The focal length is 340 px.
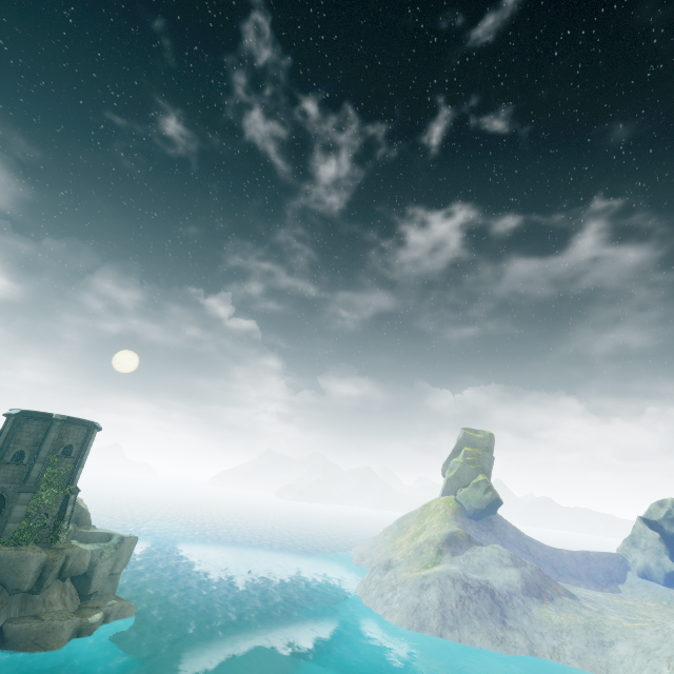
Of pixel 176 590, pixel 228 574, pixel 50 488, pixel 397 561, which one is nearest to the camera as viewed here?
pixel 50 488

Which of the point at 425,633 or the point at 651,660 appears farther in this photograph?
the point at 425,633

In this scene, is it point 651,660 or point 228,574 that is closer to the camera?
point 651,660

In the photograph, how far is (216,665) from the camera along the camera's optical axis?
34.9 metres

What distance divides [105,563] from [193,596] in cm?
3360

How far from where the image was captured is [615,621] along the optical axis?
3131cm

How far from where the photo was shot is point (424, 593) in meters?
35.1

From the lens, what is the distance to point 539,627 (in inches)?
1260

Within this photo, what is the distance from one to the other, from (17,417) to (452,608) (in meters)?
43.1

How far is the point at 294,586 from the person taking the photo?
58875mm

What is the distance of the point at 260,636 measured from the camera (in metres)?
38.7

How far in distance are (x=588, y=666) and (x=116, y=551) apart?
138 ft

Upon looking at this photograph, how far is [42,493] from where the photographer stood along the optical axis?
88.2 feet

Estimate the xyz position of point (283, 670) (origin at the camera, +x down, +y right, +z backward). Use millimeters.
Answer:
(32454, -5178, -32812)

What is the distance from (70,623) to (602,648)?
42.1m

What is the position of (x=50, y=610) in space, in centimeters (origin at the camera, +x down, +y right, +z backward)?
(1998, -2098, -2464)

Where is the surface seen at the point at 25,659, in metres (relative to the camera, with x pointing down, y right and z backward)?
(20.64, -19.90, -21.55)

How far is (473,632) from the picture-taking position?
1228 inches

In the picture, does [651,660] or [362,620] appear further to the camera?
[362,620]

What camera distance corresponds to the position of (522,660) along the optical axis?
2881cm

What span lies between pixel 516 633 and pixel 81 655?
118ft

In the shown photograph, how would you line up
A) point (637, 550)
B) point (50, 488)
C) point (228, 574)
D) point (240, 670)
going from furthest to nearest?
point (228, 574)
point (637, 550)
point (240, 670)
point (50, 488)

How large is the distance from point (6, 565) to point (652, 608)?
2554 inches
